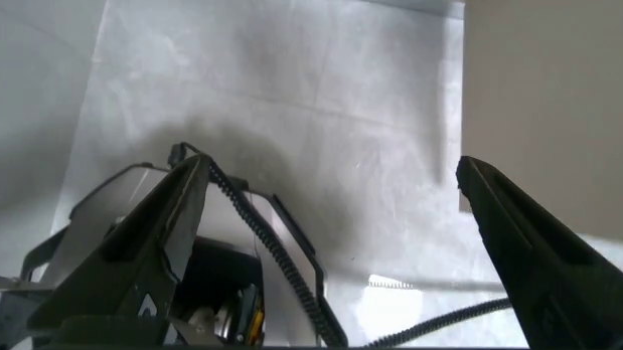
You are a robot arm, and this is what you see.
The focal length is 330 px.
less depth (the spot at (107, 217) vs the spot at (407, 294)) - the spot at (107, 217)
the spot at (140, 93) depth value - 0.781 meters
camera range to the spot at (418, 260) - 0.717 meters
